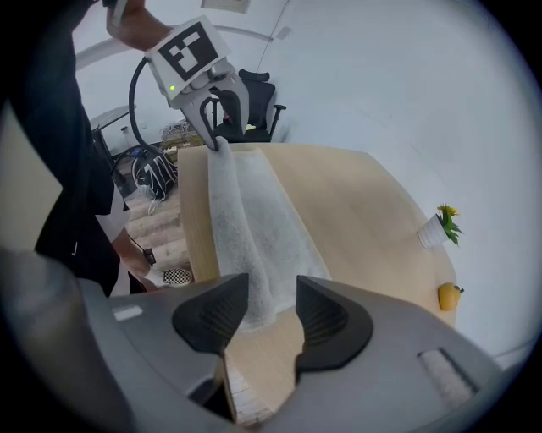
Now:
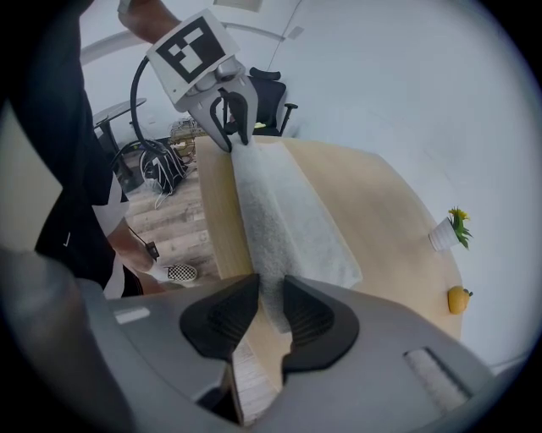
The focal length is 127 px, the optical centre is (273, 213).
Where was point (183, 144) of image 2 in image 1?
[174, 148]
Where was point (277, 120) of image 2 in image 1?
[267, 121]
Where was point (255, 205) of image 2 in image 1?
[224, 217]
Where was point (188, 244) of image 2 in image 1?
[182, 249]
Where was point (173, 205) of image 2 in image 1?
[166, 210]
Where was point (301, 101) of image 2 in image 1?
[291, 100]
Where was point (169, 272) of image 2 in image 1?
[165, 277]
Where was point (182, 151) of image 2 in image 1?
[173, 156]
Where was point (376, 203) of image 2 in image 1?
[357, 204]
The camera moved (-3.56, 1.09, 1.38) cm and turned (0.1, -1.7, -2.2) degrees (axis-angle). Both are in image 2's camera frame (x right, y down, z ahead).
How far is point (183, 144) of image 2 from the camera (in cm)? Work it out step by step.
Same point in image 1: (174, 148)
Lens distortion: too large to triangulate
Depth by eye ≈ 117.0 cm
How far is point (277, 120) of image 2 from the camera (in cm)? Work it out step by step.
Same point in image 1: (267, 121)
Lens distortion: too large to triangulate
Depth by eye ≈ 124.2 cm
